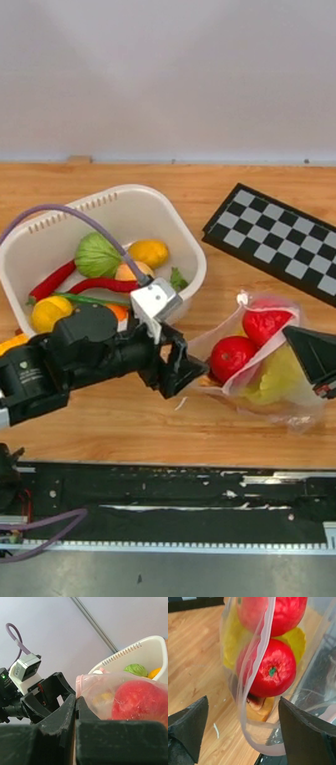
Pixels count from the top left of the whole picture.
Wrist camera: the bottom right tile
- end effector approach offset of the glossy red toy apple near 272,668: 3.5 cm
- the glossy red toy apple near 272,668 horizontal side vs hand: right
